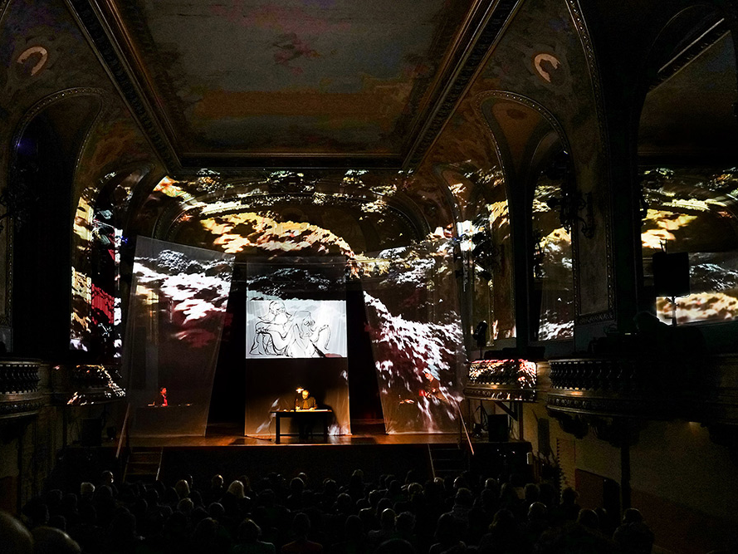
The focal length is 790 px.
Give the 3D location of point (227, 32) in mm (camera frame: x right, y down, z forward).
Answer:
(-1623, -2807, 9123)

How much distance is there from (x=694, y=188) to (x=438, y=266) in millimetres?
4913

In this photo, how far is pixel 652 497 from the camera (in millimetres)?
8118

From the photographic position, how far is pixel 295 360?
16.4m

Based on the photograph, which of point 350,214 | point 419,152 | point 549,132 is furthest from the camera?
point 350,214

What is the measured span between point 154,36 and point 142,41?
0.63 feet

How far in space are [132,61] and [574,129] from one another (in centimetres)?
530

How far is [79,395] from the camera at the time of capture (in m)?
10.8

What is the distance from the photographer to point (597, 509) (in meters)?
6.25

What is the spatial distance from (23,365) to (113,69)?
12.5 ft

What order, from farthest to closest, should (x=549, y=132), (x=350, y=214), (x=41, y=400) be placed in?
(x=350, y=214) > (x=549, y=132) > (x=41, y=400)

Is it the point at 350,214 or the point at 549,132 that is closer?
the point at 549,132

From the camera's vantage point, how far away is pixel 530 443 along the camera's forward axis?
11738 mm

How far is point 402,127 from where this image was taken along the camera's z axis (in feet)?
41.5

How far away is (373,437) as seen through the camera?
14.3m

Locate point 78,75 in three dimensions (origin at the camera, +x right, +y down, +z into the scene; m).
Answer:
(-3.47, -2.41, 9.46)

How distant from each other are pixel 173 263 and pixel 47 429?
454cm

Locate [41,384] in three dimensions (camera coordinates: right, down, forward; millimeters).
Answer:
(-4151, 1370, 10041)

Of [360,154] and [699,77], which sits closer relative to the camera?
[699,77]

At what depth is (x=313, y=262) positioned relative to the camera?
16.6m

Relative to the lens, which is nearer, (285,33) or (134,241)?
(285,33)

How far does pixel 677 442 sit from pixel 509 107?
503 cm

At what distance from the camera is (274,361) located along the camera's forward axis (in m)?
16.3
